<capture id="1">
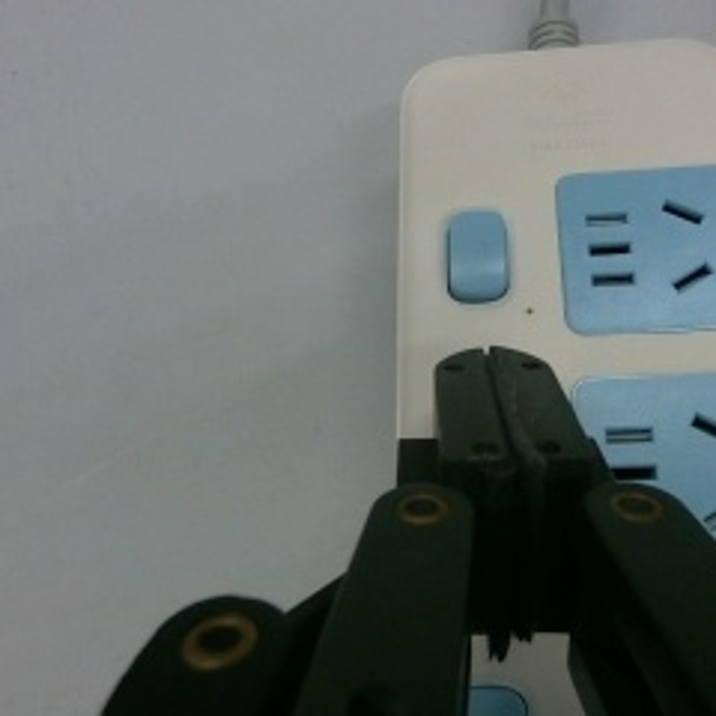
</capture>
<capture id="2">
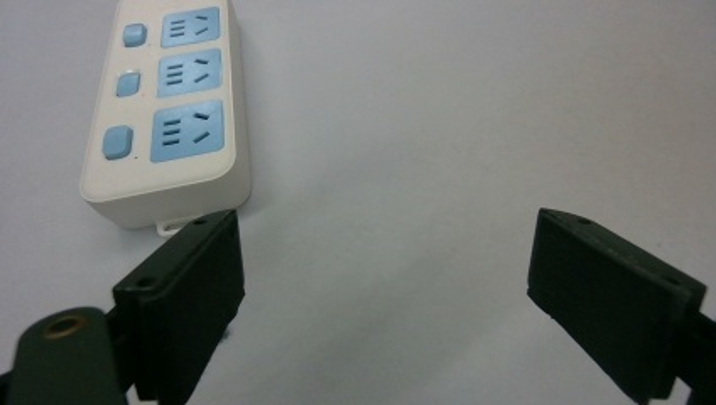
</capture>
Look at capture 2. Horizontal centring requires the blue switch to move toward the right.
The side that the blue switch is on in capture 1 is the right.
